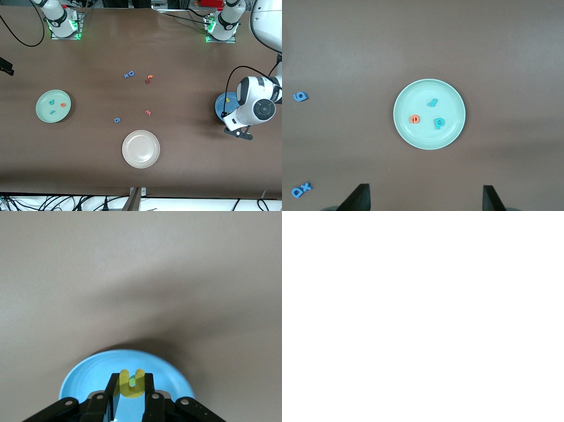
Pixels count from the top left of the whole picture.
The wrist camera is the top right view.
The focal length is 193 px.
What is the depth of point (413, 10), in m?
0.51
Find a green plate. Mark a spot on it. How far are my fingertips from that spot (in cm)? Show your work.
Where the fingertips would meet: pixel (428, 189), depth ≈ 16.4 cm
Green plate: pixel (404, 134), depth ≈ 54.8 cm
Ahead = object depth - fingertip depth = 54.8 - 16.4 = 38.4 cm
Right of the fingertips ≈ -9.3 cm
Down from the fingertips ≈ -1.7 cm
Straight-line distance = √(ahead² + right² + down²) = √(38.4² + (-9.3)² + (-1.7)²) = 39.5 cm
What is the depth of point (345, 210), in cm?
11.3
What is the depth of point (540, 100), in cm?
54.9
